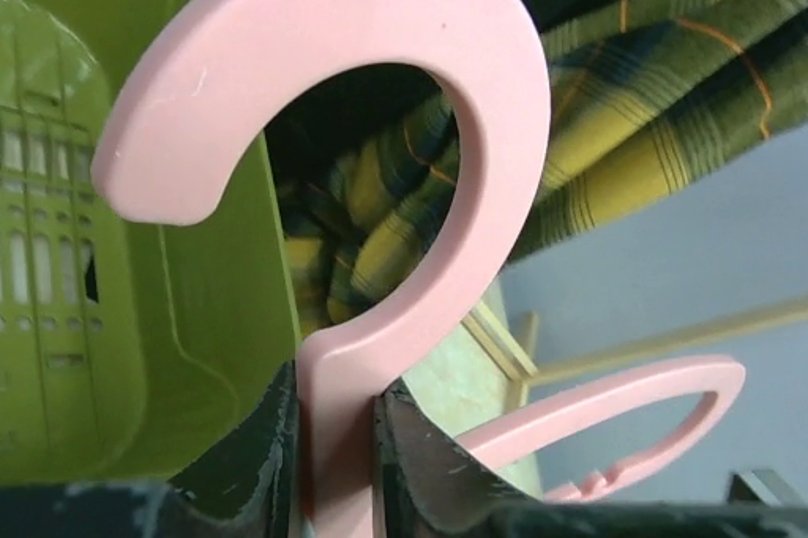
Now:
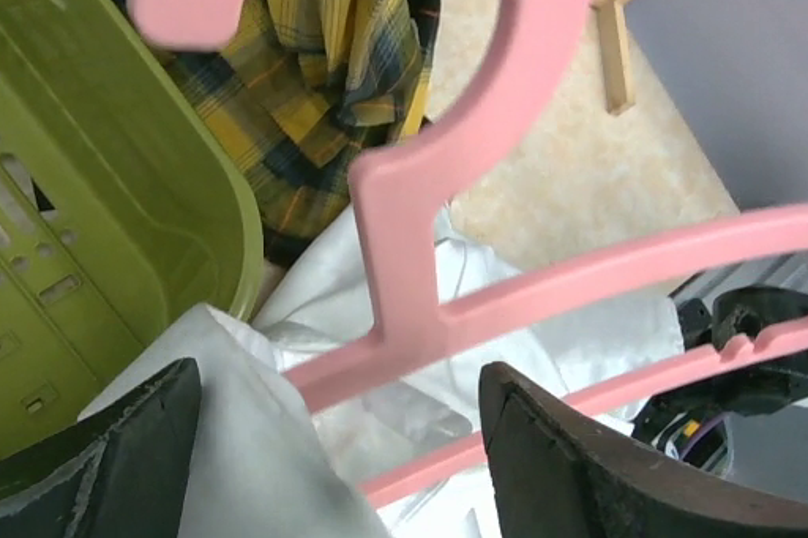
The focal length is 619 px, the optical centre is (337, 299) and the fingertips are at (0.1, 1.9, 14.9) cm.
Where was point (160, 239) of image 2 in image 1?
[177, 366]
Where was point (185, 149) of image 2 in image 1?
[267, 316]
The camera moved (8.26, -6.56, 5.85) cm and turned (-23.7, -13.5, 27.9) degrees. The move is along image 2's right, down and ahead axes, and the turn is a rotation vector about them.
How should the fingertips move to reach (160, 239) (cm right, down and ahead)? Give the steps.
In image 1: (177, 366)
Lens distortion: small
Without the rotation = (177, 366) rotated by (23.7, 13.5, -27.9) degrees = (308, 148)
Disparity in x = 308 − 160 = 148 px
Pixels from centre = 308 − 337 = -29 px
Depth = (focal length × move right − pixels from centre × move ahead) / disparity = (619 × 8.26 − (-29) × 5.85) / 148 = (5112.94 − (-169.65)) / 148 = 5282.59 / 148 = 35.7 cm
Right of the camera = (x − centre x) × depth / focal length = (160 − 337) × 35.7 / 619 = -10.2 cm
Down from the camera = (y − centre y) × depth / focal length = (239 − 299) × 35.7 / 619 = -3.5 cm
Offset = (right, down, depth) − fingertips = (-10.2, -3.5, 35.7) − (0.1, 1.9, 14.9) = (-10.3, -5.4, 20.8) cm
Between the fingers? no
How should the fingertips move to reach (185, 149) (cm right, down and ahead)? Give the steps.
In image 1: (267, 316)
Lens distortion: small
Without the rotation = (267, 316) rotated by (23.7, 13.5, -27.9) degrees = (362, 54)
Disparity in x = 362 − 185 = 177 px
Pixels from centre = 362 − 337 = 25 px
Depth = (focal length × move right − pixels from centre × move ahead) / disparity = (619 × 8.26 − 25 × 5.85) / 177 = (5112.94 − 146.25) / 177 = 4966.69 / 177 = 28.1 cm
Right of the camera = (x − centre x) × depth / focal length = (185 − 337) × 28.1 / 619 = -6.9 cm
Down from the camera = (y − centre y) × depth / focal length = (149 − 299) × 28.1 / 619 = -6.8 cm
Offset = (right, down, depth) − fingertips = (-6.9, -6.8, 28.1) − (0.1, 1.9, 14.9) = (-7.0, -8.7, 13.2) cm
Between the fingers? no
